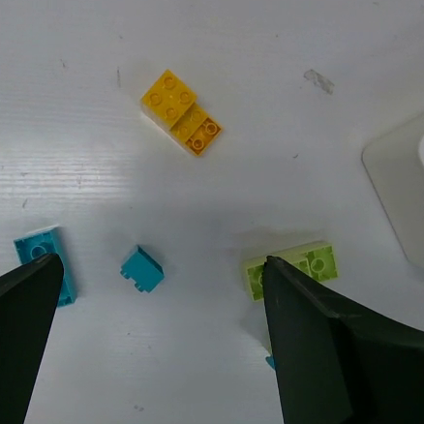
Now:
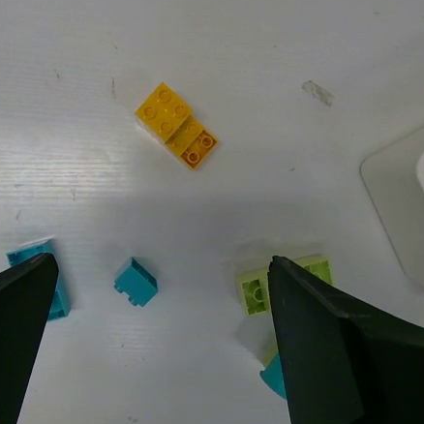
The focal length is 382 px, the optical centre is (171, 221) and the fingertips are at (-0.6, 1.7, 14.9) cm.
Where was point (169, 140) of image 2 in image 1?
[174, 127]
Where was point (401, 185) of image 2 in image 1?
[403, 168]
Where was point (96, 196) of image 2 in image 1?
[101, 183]
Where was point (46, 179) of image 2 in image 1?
[52, 167]
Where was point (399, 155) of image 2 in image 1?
[400, 140]
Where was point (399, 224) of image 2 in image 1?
[402, 208]
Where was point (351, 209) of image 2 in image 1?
[354, 196]
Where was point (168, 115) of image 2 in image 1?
[174, 101]
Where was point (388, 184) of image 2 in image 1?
[390, 168]
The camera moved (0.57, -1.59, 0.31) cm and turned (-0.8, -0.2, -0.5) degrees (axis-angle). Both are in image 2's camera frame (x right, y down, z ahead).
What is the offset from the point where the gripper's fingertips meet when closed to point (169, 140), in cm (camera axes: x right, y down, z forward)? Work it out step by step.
Match in image 1: (174, 127)
Lens distortion: small
Without the rotation = (174, 127) rotated by (0.8, 0.2, 0.5) degrees = (176, 121)
Parallax in y = 121 - 140 = -19 px
Pixels from centre = 121 - 221 = -100 px
Depth = (focal length · move down - pixels from centre · move ahead) / parallax = (382 · (-1.59) - (-100) · 0.31) / (-19) = (-607.38 - (-31)) / (-19) = -576.38 / (-19) = 30.3 cm
Right of the camera = (x - centre x) · depth / focal length = (169 - 171) · 30.3 / 382 = -0.2 cm
Down from the camera = (y - centre y) · depth / focal length = (140 - 221) · 30.3 / 382 = -6.4 cm
Offset = (right, down, depth) - fingertips = (-0.2, -6.4, 30.3) - (-0.6, 1.7, 14.9) = (0.4, -8.1, 15.4) cm
Would closing now pinch that exact spot? no
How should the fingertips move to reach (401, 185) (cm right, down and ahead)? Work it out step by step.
Match in image 1: (403, 168)
Lens distortion: small
Without the rotation = (403, 168) rotated by (0.8, 0.2, 0.5) degrees = (406, 164)
Parallax in y = 164 - 185 = -21 px
Pixels from centre = 164 - 221 = -57 px
Depth = (focal length · move down - pixels from centre · move ahead) / parallax = (382 · (-1.59) - (-57) · 0.31) / (-21) = (-607.38 - (-17.67)) / (-21) = -589.71 / (-21) = 28.1 cm
Right of the camera ≈ 17.2 cm
Down from the camera ≈ -2.7 cm
Offset = (right, down, depth) - fingertips = (17.2, -2.7, 28.1) - (-0.6, 1.7, 14.9) = (17.8, -4.4, 13.2) cm
Would closing now pinch that exact spot? no
